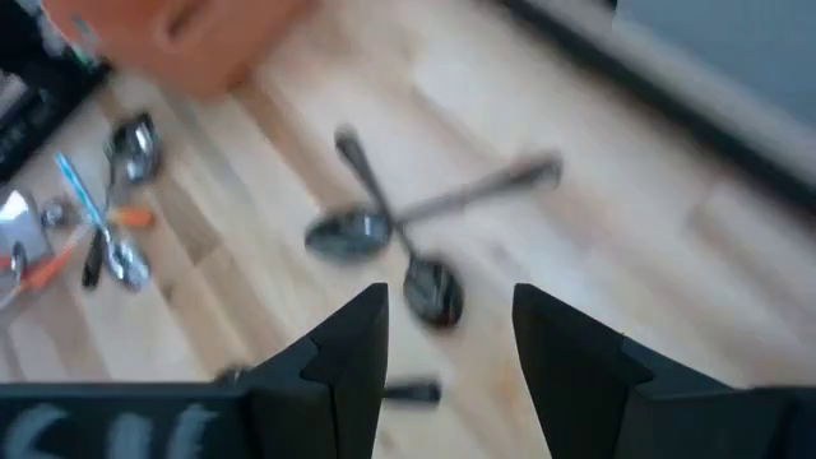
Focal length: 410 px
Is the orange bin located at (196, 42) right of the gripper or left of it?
left

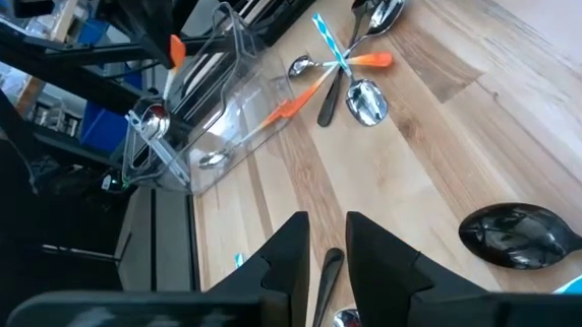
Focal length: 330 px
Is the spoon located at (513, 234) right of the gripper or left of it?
right

